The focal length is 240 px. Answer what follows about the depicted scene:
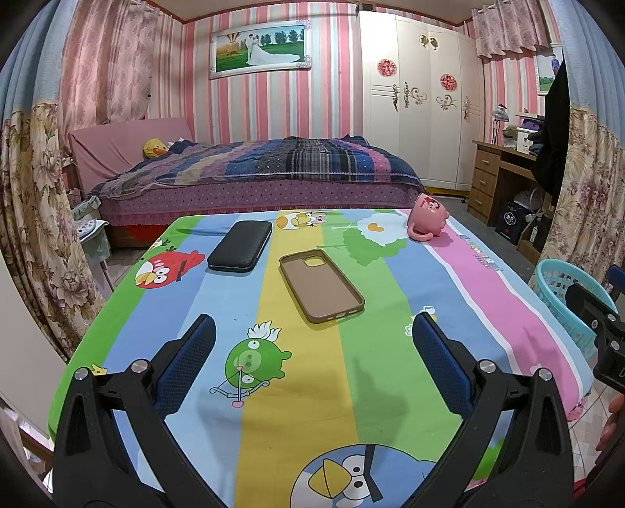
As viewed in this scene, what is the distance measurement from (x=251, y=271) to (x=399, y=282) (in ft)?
0.733

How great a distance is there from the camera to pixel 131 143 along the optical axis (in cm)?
162.6

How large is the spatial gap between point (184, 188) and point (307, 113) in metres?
2.196

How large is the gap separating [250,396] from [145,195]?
4.723 ft

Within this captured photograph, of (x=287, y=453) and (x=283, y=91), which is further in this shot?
(x=283, y=91)

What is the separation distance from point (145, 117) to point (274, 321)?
2.861m

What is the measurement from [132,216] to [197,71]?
2.524 meters

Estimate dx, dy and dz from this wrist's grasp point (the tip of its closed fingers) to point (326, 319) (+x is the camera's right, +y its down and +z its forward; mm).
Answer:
(16, 47, 140)

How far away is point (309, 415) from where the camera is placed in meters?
0.172

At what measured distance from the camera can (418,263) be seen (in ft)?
1.232

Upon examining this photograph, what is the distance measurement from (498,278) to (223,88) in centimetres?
343.5

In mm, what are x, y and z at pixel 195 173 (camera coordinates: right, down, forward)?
(-656, -425, 1202)

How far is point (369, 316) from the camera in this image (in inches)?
10.97

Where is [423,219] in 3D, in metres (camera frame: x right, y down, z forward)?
(0.220, -0.058, 0.443)

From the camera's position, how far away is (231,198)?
120.2 centimetres

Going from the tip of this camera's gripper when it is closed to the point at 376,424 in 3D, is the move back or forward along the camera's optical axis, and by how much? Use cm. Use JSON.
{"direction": "forward", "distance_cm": 3.0}

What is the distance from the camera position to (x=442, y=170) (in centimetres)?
243.5

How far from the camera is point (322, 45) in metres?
2.268

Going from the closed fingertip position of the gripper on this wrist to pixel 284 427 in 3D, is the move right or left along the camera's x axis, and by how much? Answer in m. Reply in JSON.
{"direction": "left", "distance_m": 0.024}

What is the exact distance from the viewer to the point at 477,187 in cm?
190.5

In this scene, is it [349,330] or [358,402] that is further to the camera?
[349,330]

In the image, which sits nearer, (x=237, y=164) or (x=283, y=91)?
(x=237, y=164)

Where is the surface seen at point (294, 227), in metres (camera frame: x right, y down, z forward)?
(-0.037, -0.044, 0.490)

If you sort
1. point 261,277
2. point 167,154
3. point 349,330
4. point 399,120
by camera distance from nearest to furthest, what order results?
point 349,330 < point 261,277 < point 167,154 < point 399,120

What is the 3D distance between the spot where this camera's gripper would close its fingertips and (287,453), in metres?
0.129

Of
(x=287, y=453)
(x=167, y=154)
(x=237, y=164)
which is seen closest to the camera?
(x=287, y=453)

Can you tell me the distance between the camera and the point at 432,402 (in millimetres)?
171
